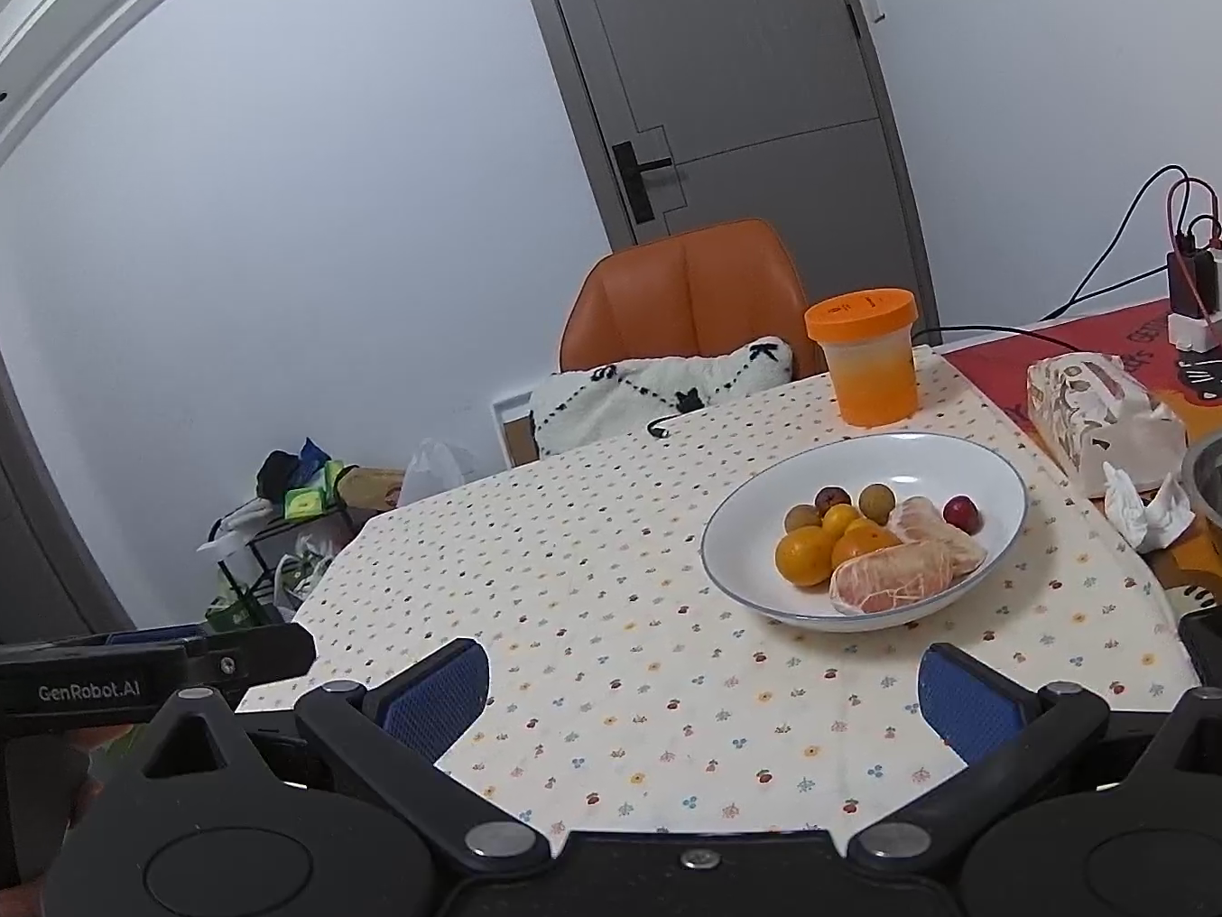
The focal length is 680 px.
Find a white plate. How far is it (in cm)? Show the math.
Position in the image: (939, 468)
Edges: (707, 573), (1027, 493)
Size in the image = √((1027 − 707)² + (573 − 493)²) = 330 px
True size ≈ 19.7 cm
Depth = focal length × true size / size in the image = 680 × 19.7 / 330 = 40.6 cm
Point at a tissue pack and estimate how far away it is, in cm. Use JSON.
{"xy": [1094, 415], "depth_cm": 38.3}
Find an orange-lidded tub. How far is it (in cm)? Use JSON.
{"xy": [863, 329], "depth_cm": 53.8}
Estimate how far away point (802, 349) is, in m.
1.01
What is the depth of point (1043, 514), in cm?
39.3
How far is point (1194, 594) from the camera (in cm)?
29.4
